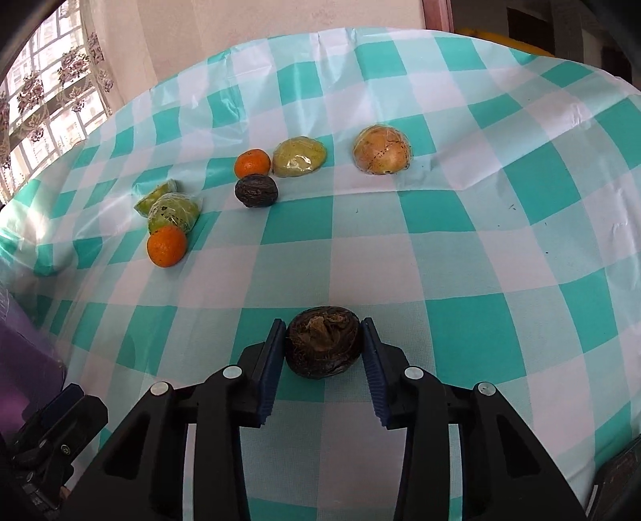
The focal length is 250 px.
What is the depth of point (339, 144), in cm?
26.6
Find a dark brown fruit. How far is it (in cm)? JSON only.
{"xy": [323, 342], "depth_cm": 10.7}
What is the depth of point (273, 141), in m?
0.290
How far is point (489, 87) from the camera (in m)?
0.183
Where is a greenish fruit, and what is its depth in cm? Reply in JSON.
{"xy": [297, 156], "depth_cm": 24.0}
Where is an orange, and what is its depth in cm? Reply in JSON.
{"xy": [168, 243], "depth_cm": 17.7}
